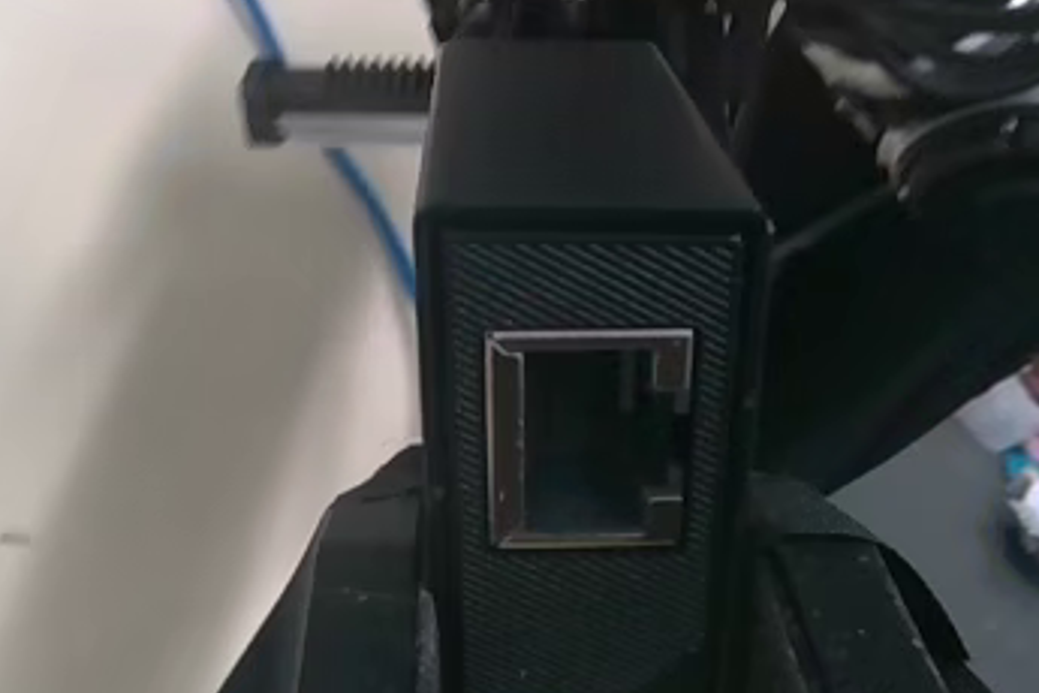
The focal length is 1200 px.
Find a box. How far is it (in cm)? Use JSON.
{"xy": [582, 357], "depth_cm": 7.4}
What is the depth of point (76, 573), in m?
0.21
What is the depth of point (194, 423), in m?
0.25
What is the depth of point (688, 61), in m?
0.16
